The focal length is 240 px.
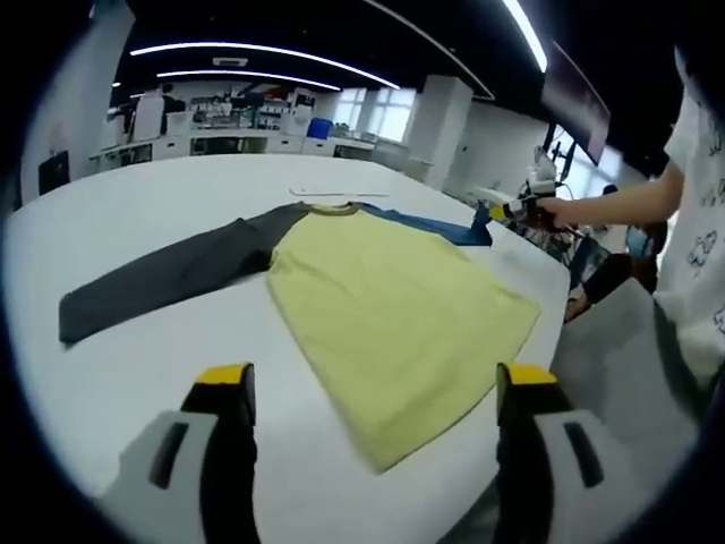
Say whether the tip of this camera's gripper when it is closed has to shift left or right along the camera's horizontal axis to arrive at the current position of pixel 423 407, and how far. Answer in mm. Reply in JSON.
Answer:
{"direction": "right", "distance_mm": 43}

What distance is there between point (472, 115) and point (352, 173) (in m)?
5.38

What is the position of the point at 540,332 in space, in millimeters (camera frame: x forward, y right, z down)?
(294, 261, 102)

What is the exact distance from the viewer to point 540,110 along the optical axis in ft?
10.71

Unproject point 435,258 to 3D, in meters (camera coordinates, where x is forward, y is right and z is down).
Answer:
(0.401, 0.107, -0.014)

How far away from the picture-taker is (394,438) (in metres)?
0.14

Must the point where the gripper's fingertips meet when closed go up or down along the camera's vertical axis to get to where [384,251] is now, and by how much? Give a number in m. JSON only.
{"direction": "up", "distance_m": 0.075}

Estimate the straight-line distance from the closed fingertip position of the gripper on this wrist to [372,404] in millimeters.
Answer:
65

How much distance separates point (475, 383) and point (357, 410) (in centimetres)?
11.9

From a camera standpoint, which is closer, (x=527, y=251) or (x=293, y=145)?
(x=527, y=251)

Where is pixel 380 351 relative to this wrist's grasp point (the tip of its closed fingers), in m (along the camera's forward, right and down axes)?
(0.084, 0.009, 0.027)

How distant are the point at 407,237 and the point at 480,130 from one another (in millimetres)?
5561

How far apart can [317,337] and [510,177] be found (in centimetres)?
537.1

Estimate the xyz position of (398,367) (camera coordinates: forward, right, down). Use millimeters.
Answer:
(196, 22, 89)

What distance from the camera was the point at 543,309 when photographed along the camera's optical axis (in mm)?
358

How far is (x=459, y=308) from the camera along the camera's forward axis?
0.30 metres

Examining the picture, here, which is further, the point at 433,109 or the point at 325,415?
the point at 433,109

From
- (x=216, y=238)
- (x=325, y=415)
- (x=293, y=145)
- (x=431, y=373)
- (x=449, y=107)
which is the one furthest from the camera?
(x=449, y=107)

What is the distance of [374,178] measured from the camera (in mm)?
906

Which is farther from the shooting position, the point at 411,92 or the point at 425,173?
the point at 411,92

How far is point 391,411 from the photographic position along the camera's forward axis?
15.8cm

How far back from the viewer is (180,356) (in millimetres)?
137

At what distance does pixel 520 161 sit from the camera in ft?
13.07

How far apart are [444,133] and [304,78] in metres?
4.36

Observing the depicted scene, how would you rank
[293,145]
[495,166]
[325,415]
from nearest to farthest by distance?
[325,415]
[293,145]
[495,166]

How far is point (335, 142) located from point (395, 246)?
2570mm

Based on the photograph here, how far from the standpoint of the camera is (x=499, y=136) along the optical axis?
13.686 ft
